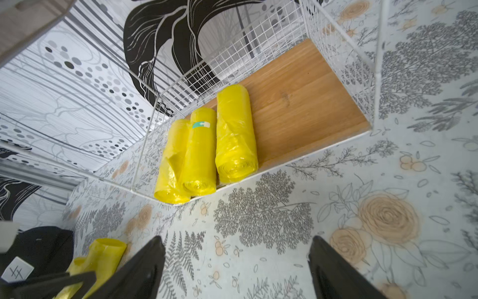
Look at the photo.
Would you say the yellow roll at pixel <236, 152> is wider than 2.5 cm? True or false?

true

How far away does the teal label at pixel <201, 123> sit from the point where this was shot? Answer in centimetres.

26.4 cm

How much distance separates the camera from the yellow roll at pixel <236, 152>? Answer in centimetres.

19.6 cm

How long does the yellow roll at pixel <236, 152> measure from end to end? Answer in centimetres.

13.3 cm

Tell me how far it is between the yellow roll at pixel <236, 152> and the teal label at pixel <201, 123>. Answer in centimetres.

9.6 cm

